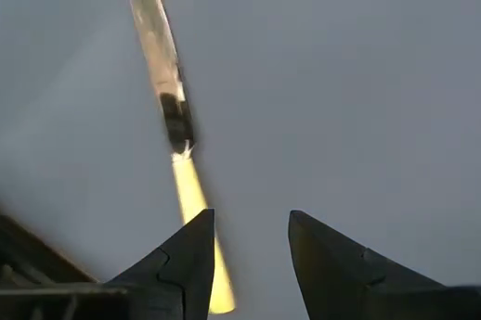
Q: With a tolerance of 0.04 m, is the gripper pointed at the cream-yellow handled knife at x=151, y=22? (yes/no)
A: No
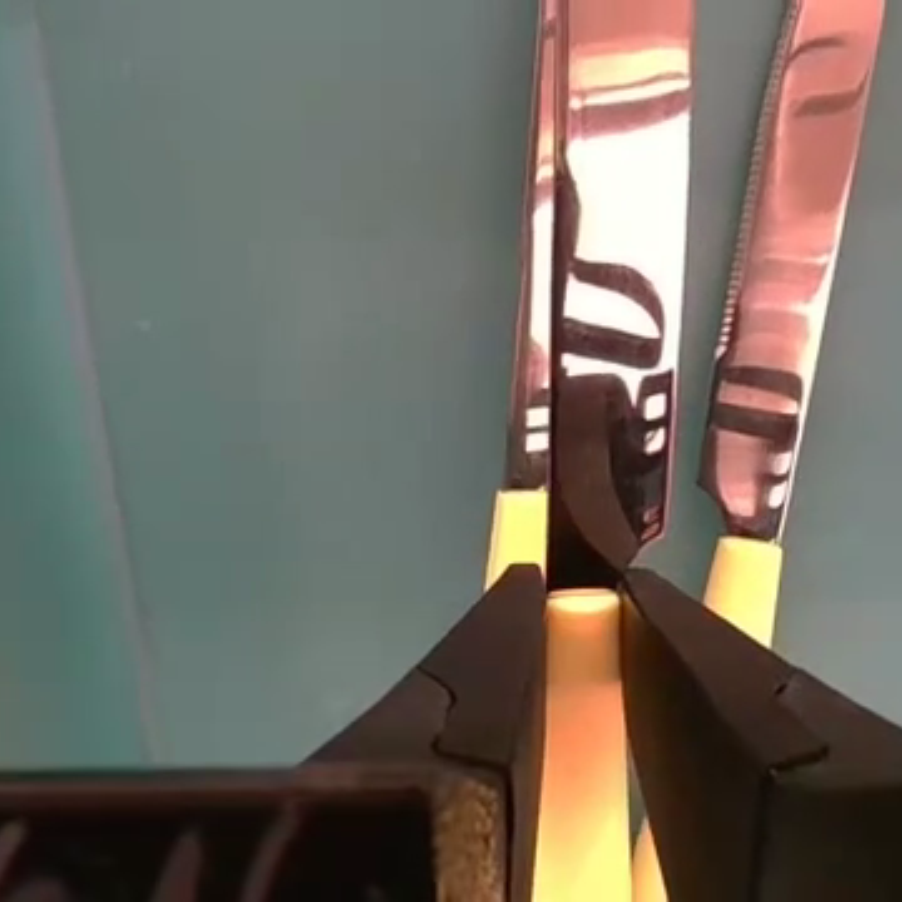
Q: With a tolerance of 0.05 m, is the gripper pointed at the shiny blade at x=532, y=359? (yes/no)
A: Yes
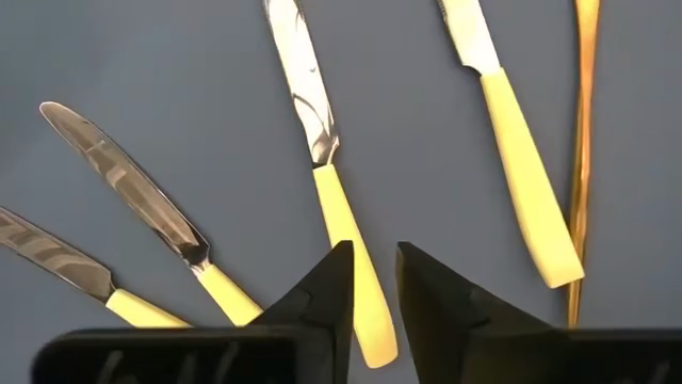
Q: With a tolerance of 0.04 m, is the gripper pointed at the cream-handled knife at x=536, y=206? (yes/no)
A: No
